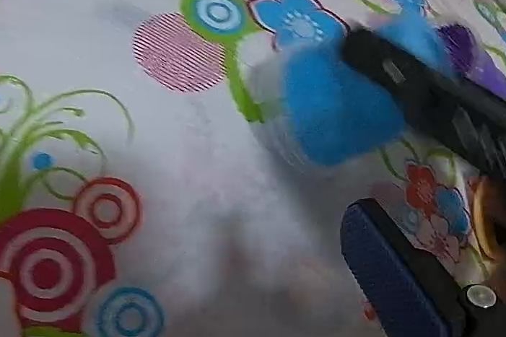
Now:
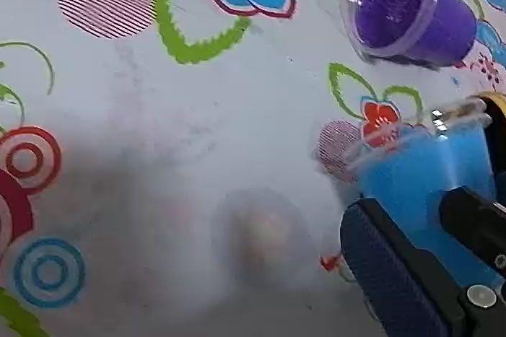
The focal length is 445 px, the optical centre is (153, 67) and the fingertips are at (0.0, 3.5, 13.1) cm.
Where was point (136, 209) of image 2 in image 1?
[207, 261]
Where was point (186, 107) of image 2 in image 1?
[254, 165]
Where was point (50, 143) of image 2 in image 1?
[131, 195]
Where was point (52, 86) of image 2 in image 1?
[130, 137]
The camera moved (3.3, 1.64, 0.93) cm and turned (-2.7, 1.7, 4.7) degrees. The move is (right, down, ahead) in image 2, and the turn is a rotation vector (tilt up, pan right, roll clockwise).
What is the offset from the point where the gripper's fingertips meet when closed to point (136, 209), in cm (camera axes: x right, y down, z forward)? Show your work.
In image 1: (207, 261)
Lens distortion: too large to triangulate
Depth ~ 17.6 cm
Right of the camera ~ -0.7 cm
Down from the camera ~ 5.9 cm
From the fingertips = (right, down, depth) - fingertips = (-0.7, 5.9, 17.6) - (0.0, 3.5, 13.1) = (-0.7, 2.4, 4.5) cm
Would the fingertips close on that exact spot? no
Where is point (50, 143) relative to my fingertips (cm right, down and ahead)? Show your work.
In image 1: (131, 195)
Lens distortion: small
With the camera's turn undone = (131, 195) rotated by (2.7, -1.7, -4.7) degrees = (128, 175)
Shift in x = 128 - 50 = 78 px
Pixels from centre = 128 - 153 = -25 px
Depth = (focal length * move right - pixels from centre * move ahead) / shift = (445 * 3.3 - (-25) * 0.93) / 78 = (1468.5 - (-23.25)) / 78 = 1491.75 / 78 = 19.1 cm
Right of the camera ~ -4.5 cm
Down from the camera ~ 3.4 cm
From the fingertips = (right, down, depth) - fingertips = (-4.5, 3.4, 19.1) - (0.0, 3.5, 13.1) = (-4.5, -0.1, 6.0) cm
Would the fingertips close on that exact spot? no
